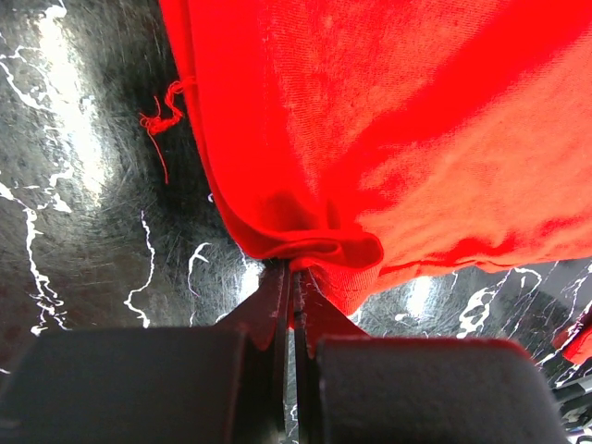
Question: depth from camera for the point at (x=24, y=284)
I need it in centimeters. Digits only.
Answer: 12.0

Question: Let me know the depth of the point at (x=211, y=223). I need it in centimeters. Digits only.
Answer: 13.1

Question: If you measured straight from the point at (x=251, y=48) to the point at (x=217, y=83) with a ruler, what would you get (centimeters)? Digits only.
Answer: 1.4

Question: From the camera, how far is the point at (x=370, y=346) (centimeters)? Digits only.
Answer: 4.0

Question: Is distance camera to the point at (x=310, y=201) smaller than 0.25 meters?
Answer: Yes.

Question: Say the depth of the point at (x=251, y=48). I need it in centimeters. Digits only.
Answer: 10.7

